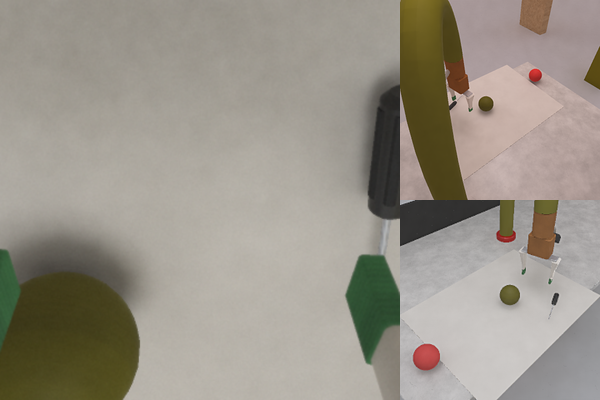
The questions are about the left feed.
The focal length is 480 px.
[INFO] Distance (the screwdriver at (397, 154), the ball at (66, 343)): 135 millimeters
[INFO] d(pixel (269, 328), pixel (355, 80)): 141 millimeters
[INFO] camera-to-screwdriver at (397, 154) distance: 165 millimeters
